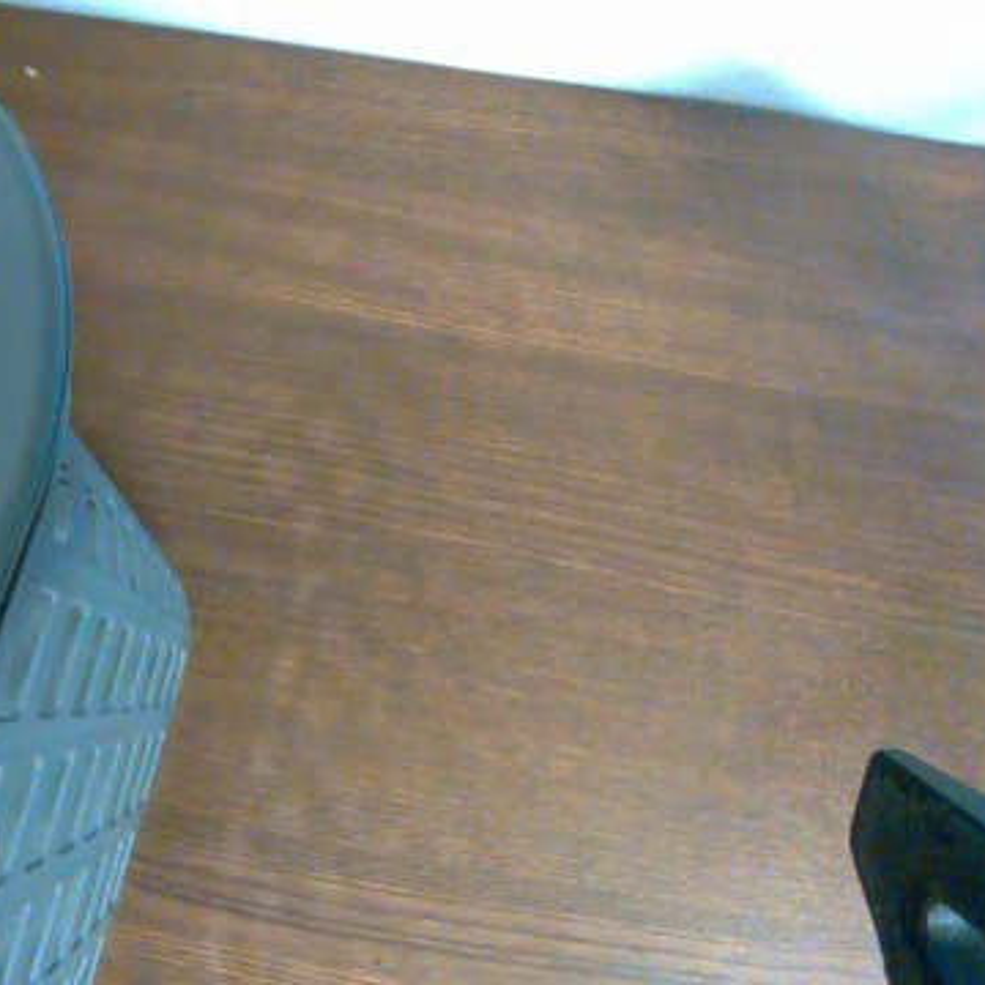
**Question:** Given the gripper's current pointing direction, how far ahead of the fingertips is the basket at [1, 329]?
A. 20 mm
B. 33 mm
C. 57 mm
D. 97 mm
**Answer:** C.

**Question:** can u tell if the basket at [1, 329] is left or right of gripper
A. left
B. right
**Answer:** A.

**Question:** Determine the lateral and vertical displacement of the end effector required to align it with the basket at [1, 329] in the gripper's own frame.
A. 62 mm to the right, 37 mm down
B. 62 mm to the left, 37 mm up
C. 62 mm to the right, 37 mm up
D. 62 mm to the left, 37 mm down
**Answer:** B.

